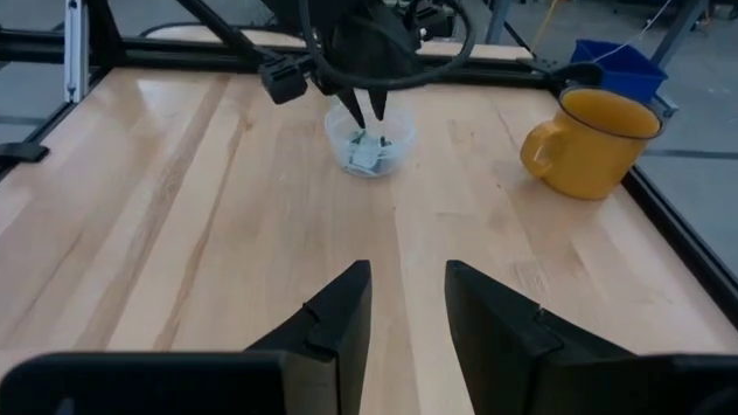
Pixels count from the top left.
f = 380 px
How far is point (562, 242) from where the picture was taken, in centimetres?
I'd estimate 39.7 centimetres.
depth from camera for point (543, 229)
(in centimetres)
40.9 centimetres from the camera.
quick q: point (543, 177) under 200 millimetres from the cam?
no
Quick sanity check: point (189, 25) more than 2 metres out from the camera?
no
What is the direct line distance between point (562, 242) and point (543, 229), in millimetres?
Roughly 23 millimetres in a straight line.
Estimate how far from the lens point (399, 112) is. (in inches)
18.3 inches or so.
